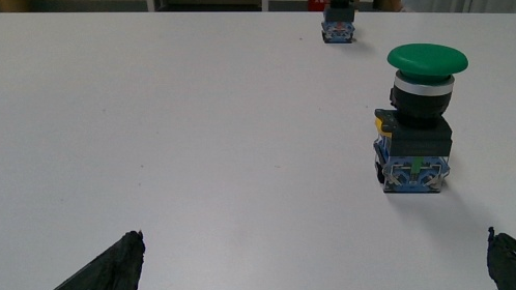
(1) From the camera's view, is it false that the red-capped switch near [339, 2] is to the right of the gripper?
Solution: no
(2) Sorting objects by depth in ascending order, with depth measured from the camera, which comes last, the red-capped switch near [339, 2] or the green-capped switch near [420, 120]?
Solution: the red-capped switch
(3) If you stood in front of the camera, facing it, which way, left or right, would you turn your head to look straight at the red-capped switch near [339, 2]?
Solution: left
